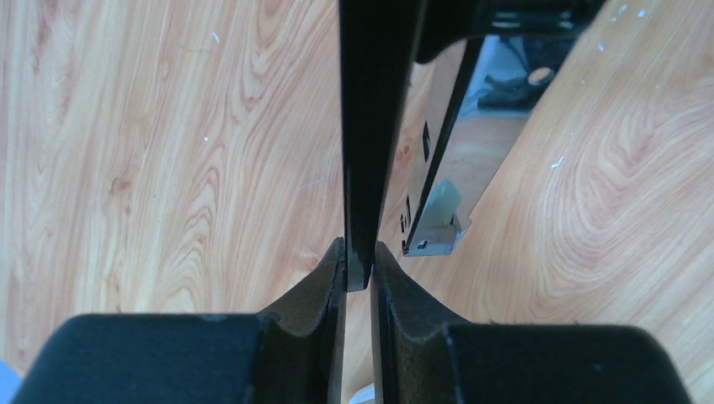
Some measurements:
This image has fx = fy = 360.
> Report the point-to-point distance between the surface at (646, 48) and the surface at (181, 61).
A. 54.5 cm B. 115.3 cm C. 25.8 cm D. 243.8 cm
C. 25.8 cm
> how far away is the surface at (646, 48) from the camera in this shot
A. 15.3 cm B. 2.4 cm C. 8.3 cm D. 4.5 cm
A. 15.3 cm
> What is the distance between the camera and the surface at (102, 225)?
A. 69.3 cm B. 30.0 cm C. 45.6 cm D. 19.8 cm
B. 30.0 cm
